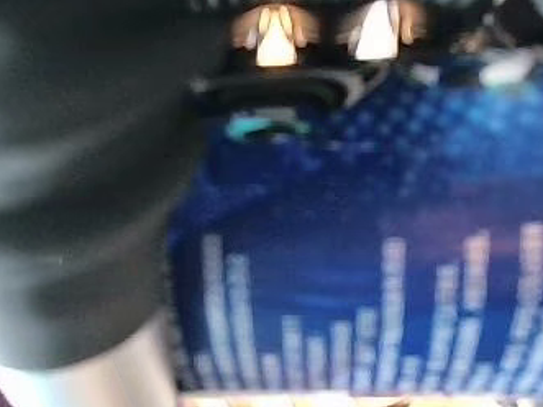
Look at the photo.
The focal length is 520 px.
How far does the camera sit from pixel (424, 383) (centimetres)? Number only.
8.5
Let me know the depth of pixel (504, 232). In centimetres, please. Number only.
9.5
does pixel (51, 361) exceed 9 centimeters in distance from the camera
no
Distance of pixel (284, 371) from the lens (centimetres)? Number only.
8.8
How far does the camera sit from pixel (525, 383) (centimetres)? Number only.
7.9
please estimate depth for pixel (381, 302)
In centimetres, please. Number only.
7.9
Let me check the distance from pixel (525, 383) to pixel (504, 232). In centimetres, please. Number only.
2.7
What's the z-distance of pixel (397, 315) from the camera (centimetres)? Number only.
8.0
